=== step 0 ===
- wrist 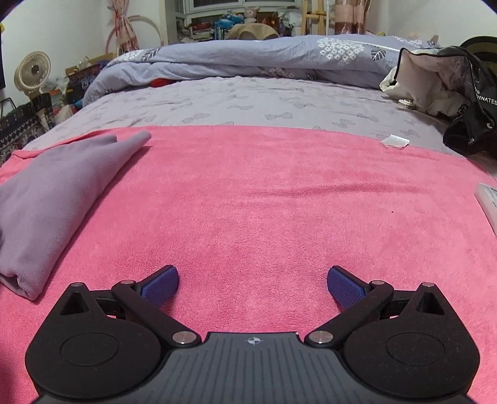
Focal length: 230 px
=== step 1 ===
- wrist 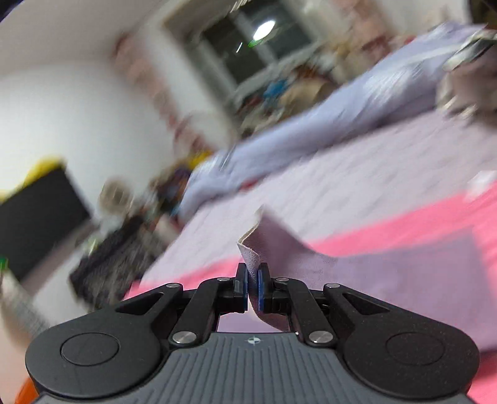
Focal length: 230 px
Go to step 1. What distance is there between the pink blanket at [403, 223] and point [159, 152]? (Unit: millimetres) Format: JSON {"value_mm": 2662}
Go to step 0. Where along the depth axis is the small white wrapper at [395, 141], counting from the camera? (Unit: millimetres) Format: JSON {"value_mm": 346}
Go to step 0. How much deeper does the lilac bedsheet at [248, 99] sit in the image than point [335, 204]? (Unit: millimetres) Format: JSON {"value_mm": 295}
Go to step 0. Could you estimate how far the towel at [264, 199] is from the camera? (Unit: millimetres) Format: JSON {"value_mm": 211}
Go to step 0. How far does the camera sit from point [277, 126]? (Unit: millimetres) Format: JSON {"value_mm": 373}
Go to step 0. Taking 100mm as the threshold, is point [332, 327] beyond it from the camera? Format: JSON {"value": false}
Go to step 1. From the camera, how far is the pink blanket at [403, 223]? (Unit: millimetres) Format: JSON {"value_mm": 313}
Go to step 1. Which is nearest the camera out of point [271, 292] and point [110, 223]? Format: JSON {"value": "point [271, 292]"}
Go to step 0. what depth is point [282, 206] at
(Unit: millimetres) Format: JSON {"value_mm": 204}
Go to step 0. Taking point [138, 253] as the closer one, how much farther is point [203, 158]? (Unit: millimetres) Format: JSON {"value_mm": 109}
